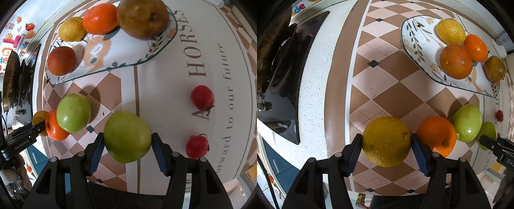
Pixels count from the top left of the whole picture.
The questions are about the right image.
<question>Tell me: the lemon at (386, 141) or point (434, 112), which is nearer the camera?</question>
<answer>lemon at (386, 141)</answer>
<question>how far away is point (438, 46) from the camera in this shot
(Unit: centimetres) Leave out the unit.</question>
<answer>13.8</answer>
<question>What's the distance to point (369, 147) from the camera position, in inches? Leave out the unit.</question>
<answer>3.6</answer>
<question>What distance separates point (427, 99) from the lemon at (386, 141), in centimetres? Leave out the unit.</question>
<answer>9.8</answer>
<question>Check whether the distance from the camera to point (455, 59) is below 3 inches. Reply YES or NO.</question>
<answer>NO</answer>
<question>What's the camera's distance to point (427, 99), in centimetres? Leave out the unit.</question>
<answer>14.7</answer>
